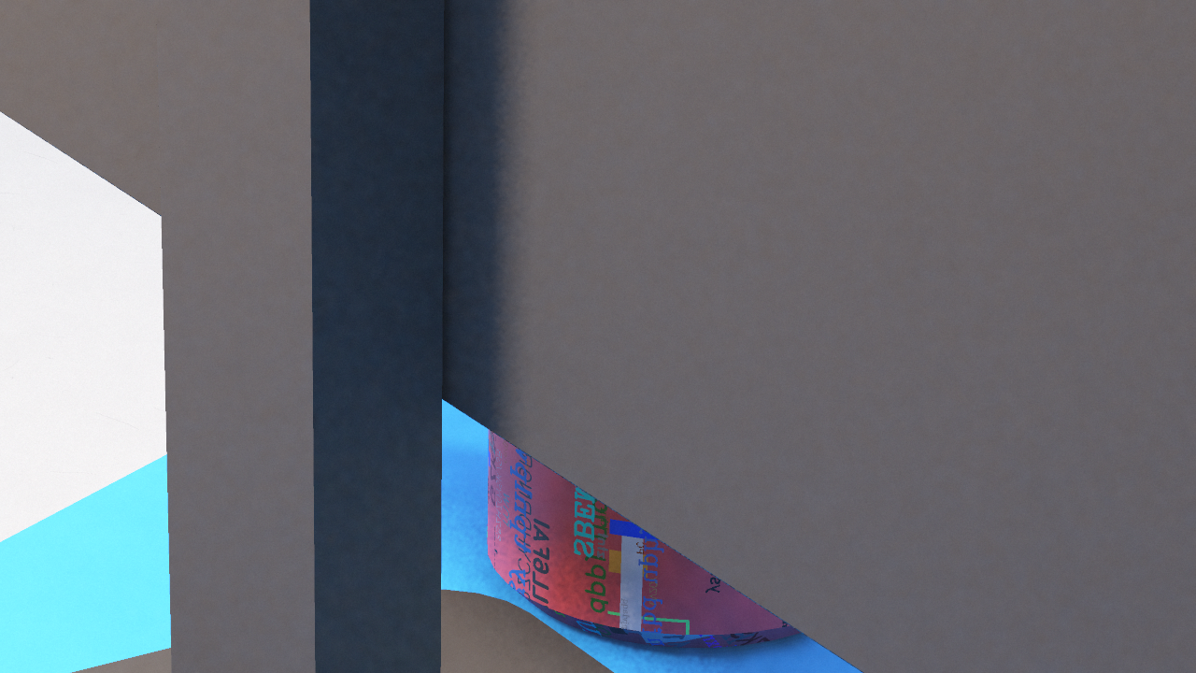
is pixel (611, 533) further away than 0.5 metres from cam
True or false?
true
What's the distance to pixel (324, 174) from the camera position, in meters?
0.643 metres
Range to pixel (332, 340), in meters?
0.654 metres
